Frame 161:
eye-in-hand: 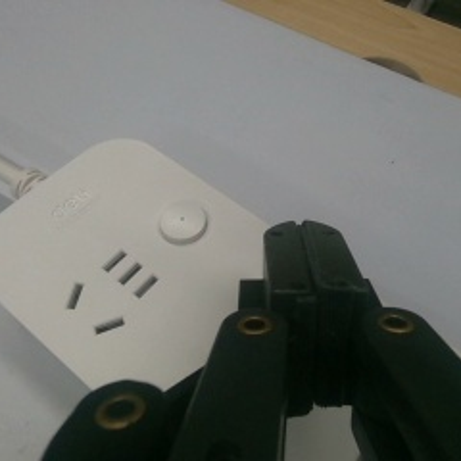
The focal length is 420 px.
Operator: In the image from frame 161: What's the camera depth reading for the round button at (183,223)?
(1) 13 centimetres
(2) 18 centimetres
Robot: 1
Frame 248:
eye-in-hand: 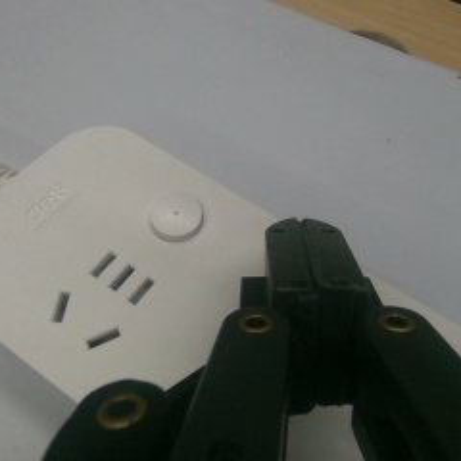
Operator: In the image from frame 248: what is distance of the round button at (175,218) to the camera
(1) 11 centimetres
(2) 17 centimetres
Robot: 1
